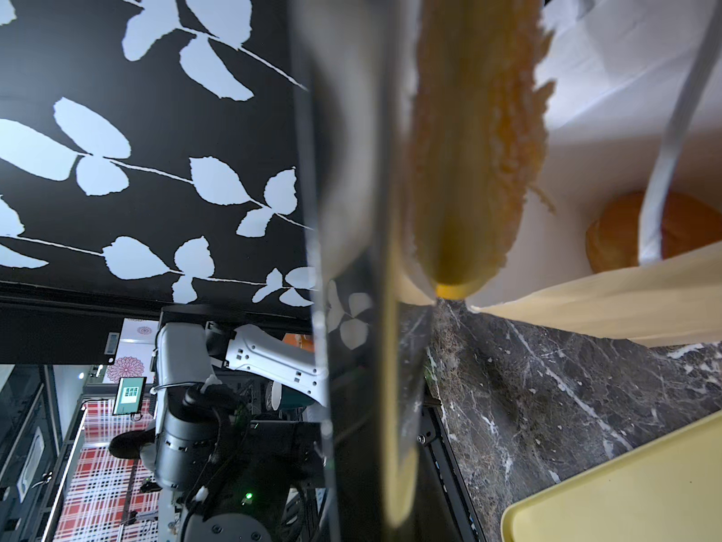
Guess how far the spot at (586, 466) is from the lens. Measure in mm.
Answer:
Somewhere near 300 millimetres.
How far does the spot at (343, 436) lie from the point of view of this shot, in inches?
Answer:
2.5 inches from the camera.
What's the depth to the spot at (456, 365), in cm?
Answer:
It's 47.2 centimetres away.
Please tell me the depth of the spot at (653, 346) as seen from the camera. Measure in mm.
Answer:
Depth: 268 millimetres.
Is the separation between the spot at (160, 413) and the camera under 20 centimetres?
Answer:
no
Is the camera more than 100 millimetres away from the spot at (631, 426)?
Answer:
yes
